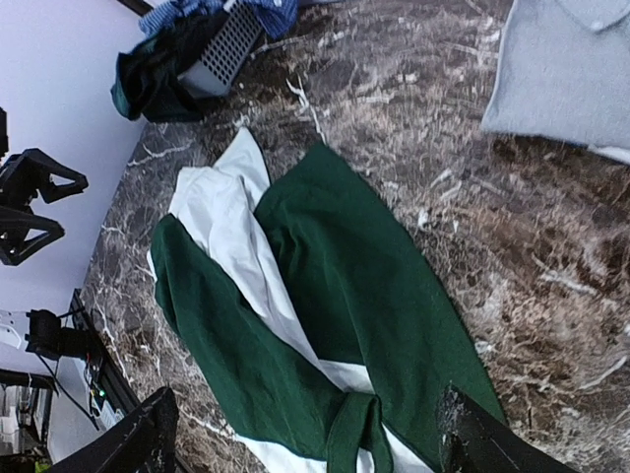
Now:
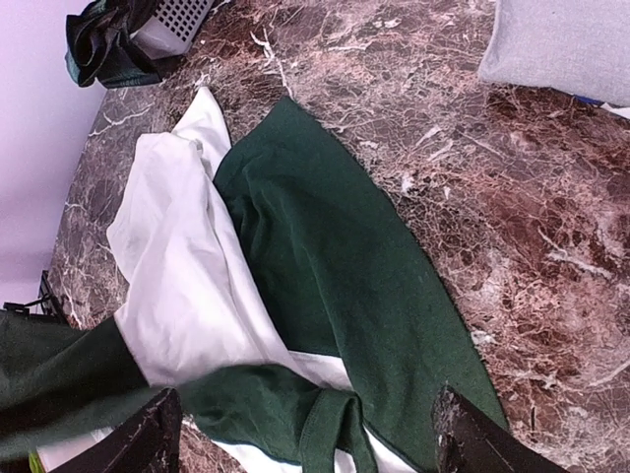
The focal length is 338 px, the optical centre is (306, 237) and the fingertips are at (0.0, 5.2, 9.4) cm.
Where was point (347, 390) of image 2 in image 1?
[369, 393]
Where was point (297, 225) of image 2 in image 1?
[330, 252]
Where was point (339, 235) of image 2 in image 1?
[364, 261]
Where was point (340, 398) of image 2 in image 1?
[364, 398]
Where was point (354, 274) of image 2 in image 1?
[377, 294]
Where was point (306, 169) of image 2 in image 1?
[337, 205]
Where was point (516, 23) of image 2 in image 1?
[514, 79]
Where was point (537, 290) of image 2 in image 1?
[532, 306]
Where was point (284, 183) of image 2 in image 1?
[318, 217]
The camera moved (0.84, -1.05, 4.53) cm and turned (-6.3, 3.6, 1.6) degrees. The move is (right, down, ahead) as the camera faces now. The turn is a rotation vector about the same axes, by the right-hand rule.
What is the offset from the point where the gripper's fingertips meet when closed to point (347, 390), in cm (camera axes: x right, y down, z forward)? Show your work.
Same point in image 1: (369, 393)
Lens distortion: too large to triangulate
Estimated depth ≈ 21.7 cm
Right of the camera ≈ 2.9 cm
Down from the camera ≈ 10.7 cm
From the fingertips = (right, down, depth) - fingertips = (2.9, 10.7, 21.7) - (0.0, 5.2, 9.4) = (2.9, 5.5, 12.3) cm
Between the fingers? no
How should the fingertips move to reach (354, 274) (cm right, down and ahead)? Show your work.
Same point in image 1: (377, 294)
Lens distortion: too large to triangulate
Estimated depth ≈ 22.8 cm
Right of the camera = (x - centre x) · depth / focal length = (354 - 306) · 22.8 / 338 = 3.2 cm
Down from the camera = (y - centre y) · depth / focal length = (274 - 237) · 22.8 / 338 = 2.5 cm
From the fingertips = (right, down, depth) - fingertips = (3.2, 2.5, 22.8) - (0.0, 5.2, 9.4) = (3.2, -2.7, 13.4) cm
Between the fingers? no
